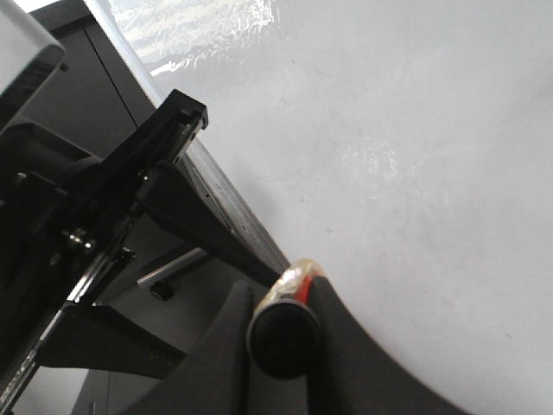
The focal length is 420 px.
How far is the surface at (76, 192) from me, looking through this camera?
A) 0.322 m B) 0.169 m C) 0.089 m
B) 0.169 m
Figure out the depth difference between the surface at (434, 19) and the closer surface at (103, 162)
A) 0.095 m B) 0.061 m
B) 0.061 m
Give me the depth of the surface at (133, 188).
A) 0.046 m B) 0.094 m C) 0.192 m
C) 0.192 m
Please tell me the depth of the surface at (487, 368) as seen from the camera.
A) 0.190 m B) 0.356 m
A) 0.190 m
